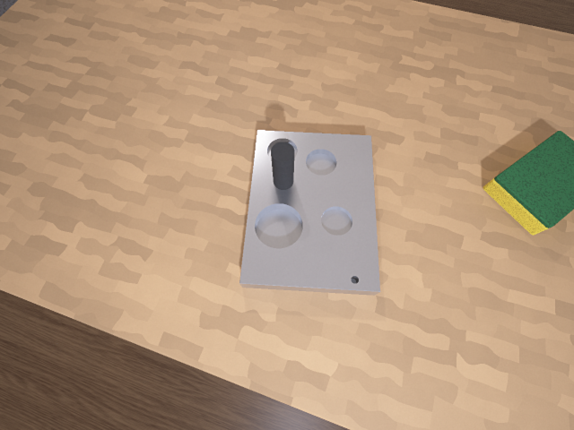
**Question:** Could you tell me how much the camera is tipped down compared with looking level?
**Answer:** about 67 degrees

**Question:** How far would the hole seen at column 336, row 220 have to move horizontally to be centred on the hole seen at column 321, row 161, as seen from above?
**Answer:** about 7 cm

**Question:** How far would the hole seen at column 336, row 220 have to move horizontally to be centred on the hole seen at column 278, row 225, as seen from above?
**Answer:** about 6 cm

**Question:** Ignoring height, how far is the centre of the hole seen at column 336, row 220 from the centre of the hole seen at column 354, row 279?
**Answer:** about 6 cm

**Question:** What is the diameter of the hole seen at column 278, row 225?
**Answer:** about 5 cm

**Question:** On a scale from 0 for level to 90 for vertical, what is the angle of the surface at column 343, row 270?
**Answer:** about 0 degrees

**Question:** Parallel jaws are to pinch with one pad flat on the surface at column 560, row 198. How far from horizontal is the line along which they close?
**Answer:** about 90 degrees

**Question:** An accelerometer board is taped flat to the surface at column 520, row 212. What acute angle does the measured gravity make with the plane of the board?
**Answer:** about 1 degree

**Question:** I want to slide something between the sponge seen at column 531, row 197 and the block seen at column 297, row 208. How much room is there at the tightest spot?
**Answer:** about 13 cm

